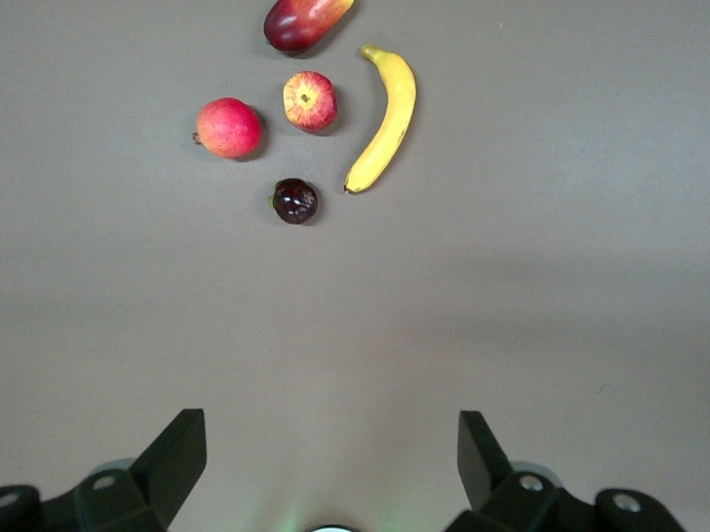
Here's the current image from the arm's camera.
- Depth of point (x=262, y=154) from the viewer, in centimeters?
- 59.9 cm.
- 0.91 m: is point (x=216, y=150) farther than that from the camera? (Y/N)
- N.
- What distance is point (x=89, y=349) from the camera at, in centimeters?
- 66.5 cm.
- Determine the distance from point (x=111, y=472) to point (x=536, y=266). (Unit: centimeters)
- 58.8 cm.
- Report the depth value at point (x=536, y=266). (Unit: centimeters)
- 60.2 cm.
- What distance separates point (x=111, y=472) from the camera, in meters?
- 0.106 m.
